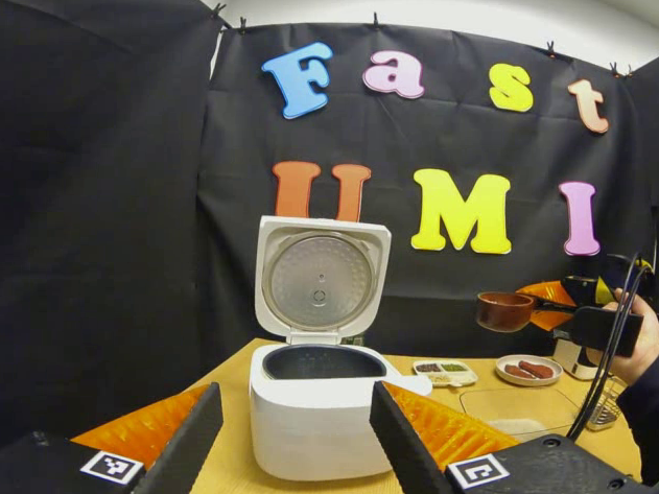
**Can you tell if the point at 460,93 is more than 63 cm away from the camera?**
Yes

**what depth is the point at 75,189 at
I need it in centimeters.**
~62.5 cm

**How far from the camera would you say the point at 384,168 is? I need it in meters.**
~1.065 m

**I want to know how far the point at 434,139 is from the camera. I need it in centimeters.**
~105.5 cm

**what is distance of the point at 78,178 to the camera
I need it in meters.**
~0.629 m

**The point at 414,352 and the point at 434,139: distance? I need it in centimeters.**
~81.9 cm

